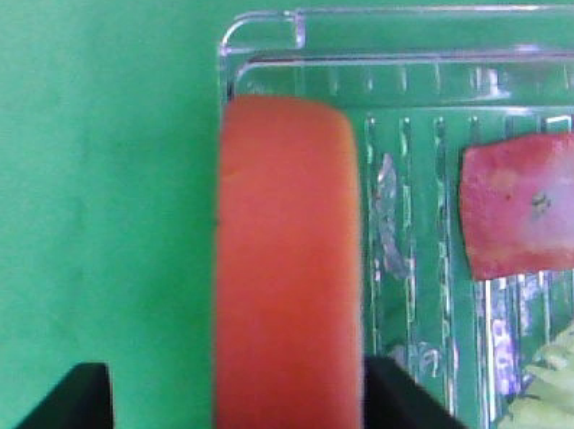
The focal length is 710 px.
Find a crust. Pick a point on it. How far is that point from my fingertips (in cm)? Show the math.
Where the fingertips would meet: at (228, 411), depth ≈ 12.1 cm
Crust: at (288, 270), depth ≈ 9.4 cm
Forward = object depth − fingertip depth = 9.4 − 12.1 = -2.7 cm
Right of the fingertips ≈ 0.8 cm
Down from the fingertips ≈ -2.6 cm
Straight-line distance = √(forward² + right² + down²) = √((-2.7)² + 0.8² + (-2.6)²) = 3.8 cm
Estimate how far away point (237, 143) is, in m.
0.101
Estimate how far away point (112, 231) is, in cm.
22.0
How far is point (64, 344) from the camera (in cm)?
21.9
